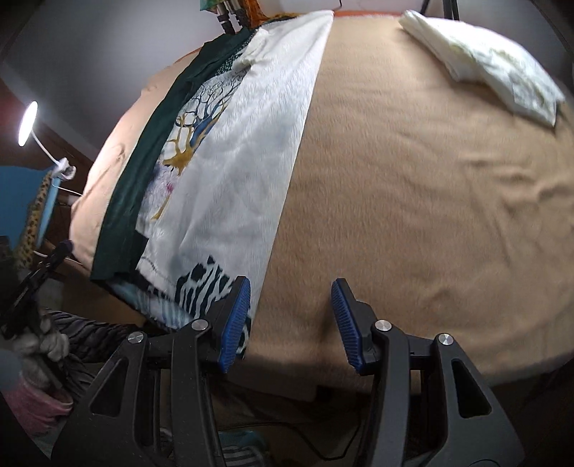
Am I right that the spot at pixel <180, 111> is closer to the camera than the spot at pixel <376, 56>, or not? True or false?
False

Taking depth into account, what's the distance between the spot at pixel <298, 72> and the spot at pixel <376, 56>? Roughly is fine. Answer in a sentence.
The distance is about 9cm.

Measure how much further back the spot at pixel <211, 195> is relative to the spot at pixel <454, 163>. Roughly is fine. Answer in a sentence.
It's 5cm farther away.

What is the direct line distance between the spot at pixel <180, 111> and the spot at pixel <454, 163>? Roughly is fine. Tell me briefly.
Approximately 33cm.

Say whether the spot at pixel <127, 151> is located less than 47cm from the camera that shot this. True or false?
True

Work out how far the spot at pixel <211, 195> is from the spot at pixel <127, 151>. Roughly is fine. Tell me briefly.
Straight line: 28cm.

